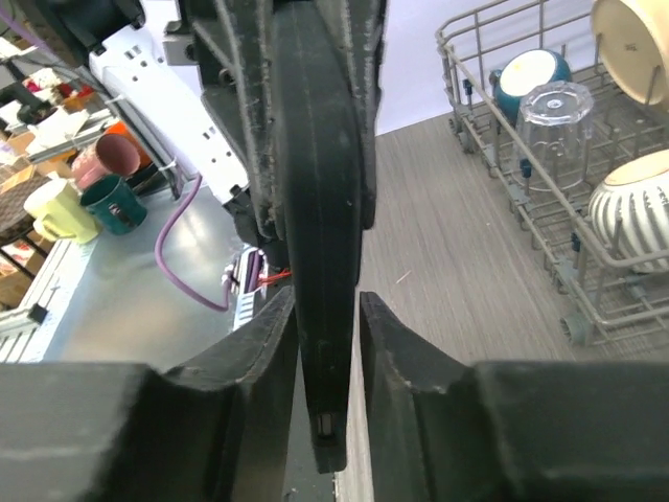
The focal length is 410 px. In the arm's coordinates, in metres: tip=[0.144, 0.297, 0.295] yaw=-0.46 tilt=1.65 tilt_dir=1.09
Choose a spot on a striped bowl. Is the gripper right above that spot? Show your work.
Striped bowl: at (632, 194)
Spot straight below the gripper: (435, 495)
Gap right in the picture: about 0.196 m
Gap up in the picture: about 0.158 m
Picture right, in the arm's axes = (cos(yaw), sin(yaw)) = (cos(-0.46), sin(-0.46)) = (0.896, -0.444)
Picture up, in the arm's axes = (-sin(yaw), cos(yaw)) = (0.444, 0.896)
Move = gap right * picture right + gap up * picture up = 0.196 * (0.896, -0.444) + 0.158 * (0.444, 0.896) = (0.246, 0.055) m
New position = tip + move = (0.144, 0.297) + (0.246, 0.055) = (0.390, 0.352) m
Distance to move = sqrt(0.246^2 + 0.055^2) = 0.252 m
Lined up (within 0.02 m)? 0.252 >= 0.02, so no
